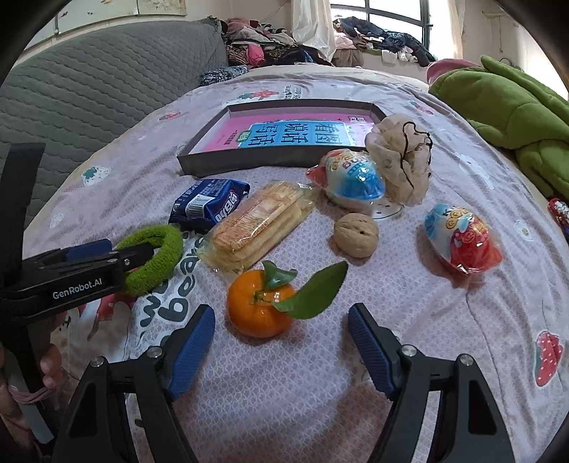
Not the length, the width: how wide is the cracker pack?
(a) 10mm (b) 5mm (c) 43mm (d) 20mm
(c)
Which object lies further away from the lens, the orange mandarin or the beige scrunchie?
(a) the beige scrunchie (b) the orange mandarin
(a)
